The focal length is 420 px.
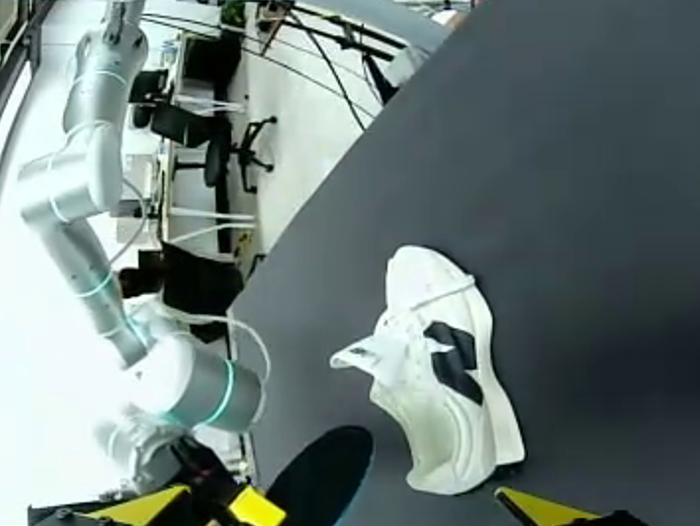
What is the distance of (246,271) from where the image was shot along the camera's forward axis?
11.363 ft

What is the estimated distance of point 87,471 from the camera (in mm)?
2464

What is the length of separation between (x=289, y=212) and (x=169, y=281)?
3.085ft

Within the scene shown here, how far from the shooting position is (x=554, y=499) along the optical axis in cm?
33.3

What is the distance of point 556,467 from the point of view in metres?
0.341

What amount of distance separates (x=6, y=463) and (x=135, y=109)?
121.15 inches

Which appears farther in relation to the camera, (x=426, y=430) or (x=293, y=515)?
(x=426, y=430)

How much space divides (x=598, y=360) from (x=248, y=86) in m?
4.358

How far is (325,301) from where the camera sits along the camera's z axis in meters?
0.759

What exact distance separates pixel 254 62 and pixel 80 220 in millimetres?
3996

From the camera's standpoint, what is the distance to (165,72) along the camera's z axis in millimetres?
4217

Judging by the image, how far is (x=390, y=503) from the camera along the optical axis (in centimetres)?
55.4

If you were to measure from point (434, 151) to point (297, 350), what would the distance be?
509 millimetres

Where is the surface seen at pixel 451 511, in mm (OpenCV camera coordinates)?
(132, 308, 448)

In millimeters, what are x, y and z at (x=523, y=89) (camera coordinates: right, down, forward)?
(191, -202, 415)

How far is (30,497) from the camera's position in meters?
2.140

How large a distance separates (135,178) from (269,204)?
1654 millimetres

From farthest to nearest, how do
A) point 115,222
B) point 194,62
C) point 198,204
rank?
point 194,62 → point 198,204 → point 115,222

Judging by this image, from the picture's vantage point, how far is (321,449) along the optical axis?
33.2 cm

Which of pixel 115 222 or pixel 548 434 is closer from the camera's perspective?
pixel 548 434

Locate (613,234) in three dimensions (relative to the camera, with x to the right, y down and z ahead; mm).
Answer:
(237, -36, 324)

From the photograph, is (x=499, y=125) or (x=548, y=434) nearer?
(x=548, y=434)

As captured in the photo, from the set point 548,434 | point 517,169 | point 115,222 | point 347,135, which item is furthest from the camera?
point 115,222
